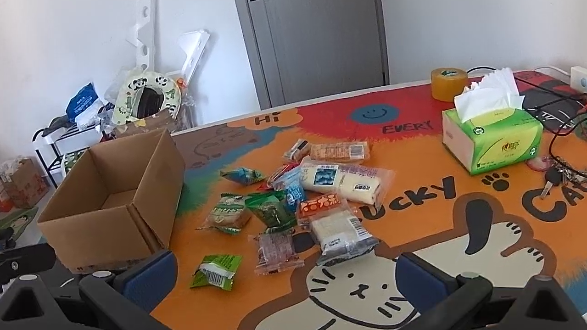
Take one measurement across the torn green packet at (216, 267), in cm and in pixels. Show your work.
Physical size ≈ 3.5 cm
Opposite edges: (215, 287), (218, 254)
Size in pixels = √((218 - 215)² + (287 - 254)²) = 33 px
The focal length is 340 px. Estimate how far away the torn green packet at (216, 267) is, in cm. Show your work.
Depth = focal length · physical size / size in pixels = 340 · 3.5 / 33 = 36.1 cm
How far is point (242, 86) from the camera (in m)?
2.083
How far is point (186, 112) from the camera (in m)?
1.972
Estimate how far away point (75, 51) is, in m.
1.823
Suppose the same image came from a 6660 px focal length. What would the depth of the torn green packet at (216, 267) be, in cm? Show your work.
Depth = focal length · physical size / size in pixels = 6660 · 3.5 / 33 = 706.4 cm
